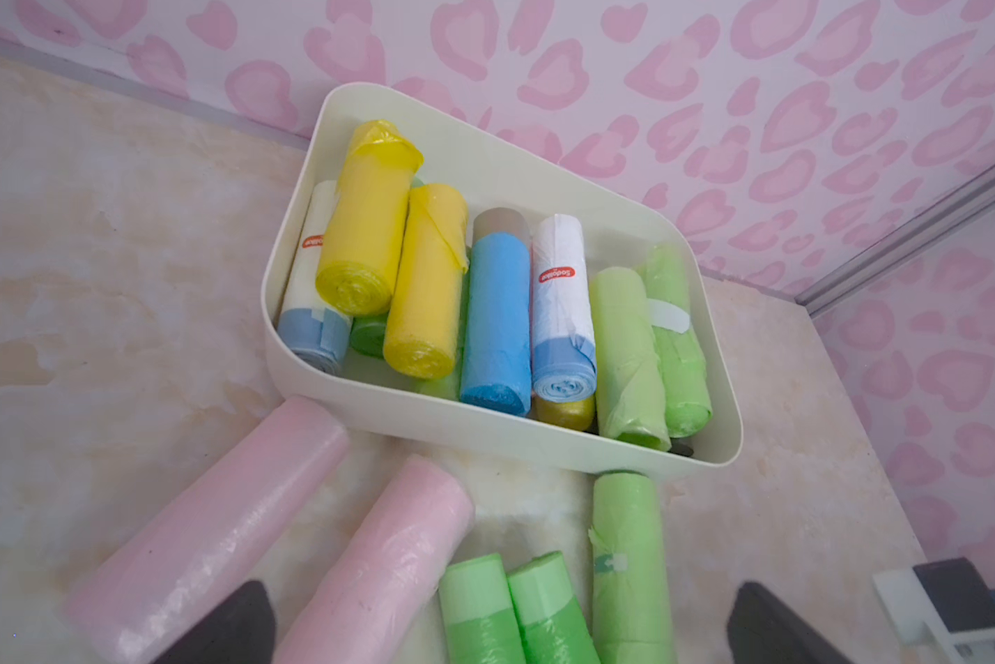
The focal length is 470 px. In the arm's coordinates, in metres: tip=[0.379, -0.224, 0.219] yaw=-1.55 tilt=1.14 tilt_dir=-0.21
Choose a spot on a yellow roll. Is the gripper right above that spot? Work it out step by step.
Yellow roll: at (364, 236)
Where the gripper would land: (339, 657)
Error right in the image ~ -0.034 m (measured parallel to the ground, though from here the point appears right of the landing spot)
Error up in the image ~ 0.200 m
Image right, in the arm's axes = (cos(yaw), sin(yaw)) = (cos(-1.55), sin(-1.55)) = (0.021, -1.000)
Image up, in the arm's axes = (-sin(yaw), cos(yaw)) = (1.000, 0.021)
Move = error right * image right + error up * image up = -0.034 * (0.021, -1.000) + 0.200 * (1.000, 0.021) = (0.199, 0.038) m
Goal = tip + move = (0.379, -0.224) + (0.199, 0.038) = (0.578, -0.186) m
Distance to move = sqrt(0.199**2 + 0.038**2) = 0.203 m
Lined up (within 0.02 m)? 0.203 >= 0.02, so no
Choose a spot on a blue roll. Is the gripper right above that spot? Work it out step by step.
Blue roll: at (498, 379)
Where the gripper would land: (339, 657)
Error right in the image ~ 0.060 m
Error up in the image ~ 0.132 m
Image right, in the arm's axes = (cos(yaw), sin(yaw)) = (cos(-1.55), sin(-1.55)) = (0.021, -1.000)
Image up, in the arm's axes = (-sin(yaw), cos(yaw)) = (1.000, 0.021)
Move = error right * image right + error up * image up = 0.060 * (0.021, -1.000) + 0.132 * (1.000, 0.021) = (0.133, -0.057) m
Goal = tip + move = (0.379, -0.224) + (0.133, -0.057) = (0.512, -0.281) m
Distance to move = sqrt(0.133**2 + (-0.057)**2) = 0.145 m
Lined up (within 0.02 m)? 0.145 >= 0.02, so no
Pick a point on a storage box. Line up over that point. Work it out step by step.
Storage box: at (498, 175)
Where the gripper would land: (339, 657)
Error right in the image ~ 0.072 m
Error up in the image ~ 0.358 m
Image right, in the arm's axes = (cos(yaw), sin(yaw)) = (cos(-1.55), sin(-1.55)) = (0.021, -1.000)
Image up, in the arm's axes = (-sin(yaw), cos(yaw)) = (1.000, 0.021)
Move = error right * image right + error up * image up = 0.072 * (0.021, -1.000) + 0.358 * (1.000, 0.021) = (0.360, -0.064) m
Goal = tip + move = (0.379, -0.224) + (0.360, -0.064) = (0.739, -0.288) m
Distance to move = sqrt(0.360**2 + (-0.064)**2) = 0.366 m
Already lined up (within 0.02 m)? 0.366 >= 0.02, so no
